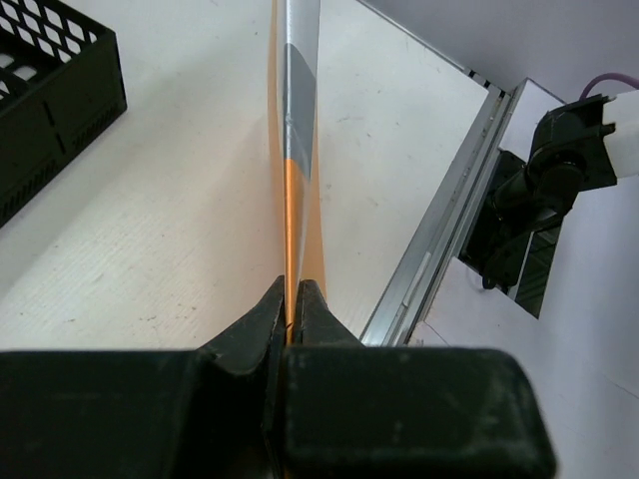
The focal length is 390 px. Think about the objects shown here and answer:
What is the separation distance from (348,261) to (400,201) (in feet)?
0.350

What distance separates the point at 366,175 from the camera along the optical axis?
0.446 m

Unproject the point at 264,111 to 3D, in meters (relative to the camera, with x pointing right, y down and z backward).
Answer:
(-0.054, -0.149, -0.443)

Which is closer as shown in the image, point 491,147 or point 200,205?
point 200,205

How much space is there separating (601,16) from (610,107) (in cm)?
29.0

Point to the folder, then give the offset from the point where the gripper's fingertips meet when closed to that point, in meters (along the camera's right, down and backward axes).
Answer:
(295,150), offset (0.000, -0.046, 0.026)

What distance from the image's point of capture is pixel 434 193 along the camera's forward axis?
466mm

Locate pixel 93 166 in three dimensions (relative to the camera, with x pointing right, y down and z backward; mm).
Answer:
(-199, -70, -354)

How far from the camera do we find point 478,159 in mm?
521

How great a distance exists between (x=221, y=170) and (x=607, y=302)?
48.7cm

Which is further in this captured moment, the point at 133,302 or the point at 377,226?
the point at 377,226

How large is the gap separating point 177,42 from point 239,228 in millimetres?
247

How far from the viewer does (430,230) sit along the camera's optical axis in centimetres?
44.2

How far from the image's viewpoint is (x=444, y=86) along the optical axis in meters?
0.562

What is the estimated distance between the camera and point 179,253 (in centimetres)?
34.3

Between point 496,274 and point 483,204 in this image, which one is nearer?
point 496,274

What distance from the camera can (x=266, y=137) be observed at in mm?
427

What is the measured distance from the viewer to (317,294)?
124 millimetres
